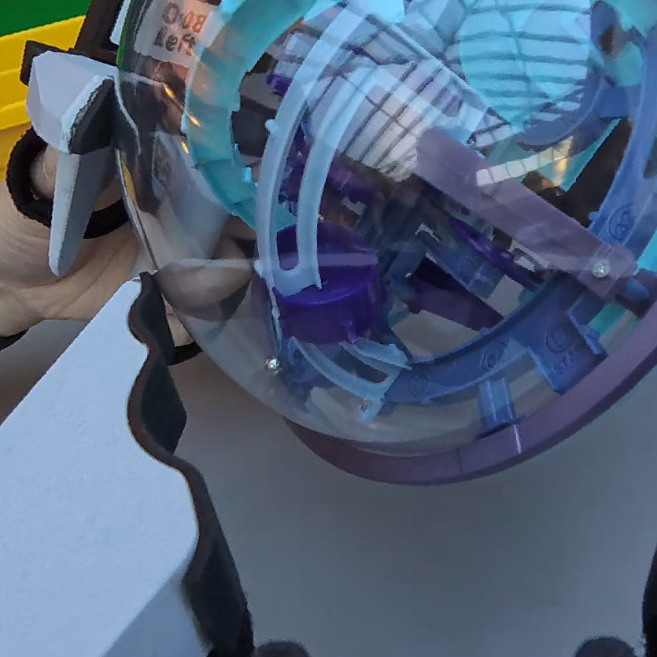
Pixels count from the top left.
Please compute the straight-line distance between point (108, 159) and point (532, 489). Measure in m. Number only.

0.198

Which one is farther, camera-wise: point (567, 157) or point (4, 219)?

point (4, 219)

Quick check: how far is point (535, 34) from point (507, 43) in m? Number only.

0.005

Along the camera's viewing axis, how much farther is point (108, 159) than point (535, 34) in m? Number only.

0.091

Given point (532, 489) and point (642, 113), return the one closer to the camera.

point (642, 113)

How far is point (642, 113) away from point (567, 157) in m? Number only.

0.015

